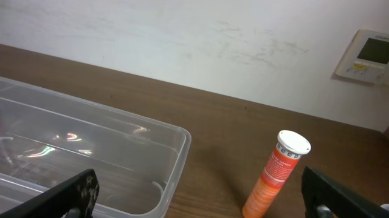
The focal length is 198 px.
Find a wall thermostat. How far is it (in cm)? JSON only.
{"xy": [366, 55], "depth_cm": 50.1}
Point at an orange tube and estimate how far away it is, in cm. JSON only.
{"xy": [276, 176], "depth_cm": 22.3}
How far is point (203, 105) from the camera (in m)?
0.539
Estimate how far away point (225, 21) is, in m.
0.523
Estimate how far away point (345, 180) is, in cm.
38.2
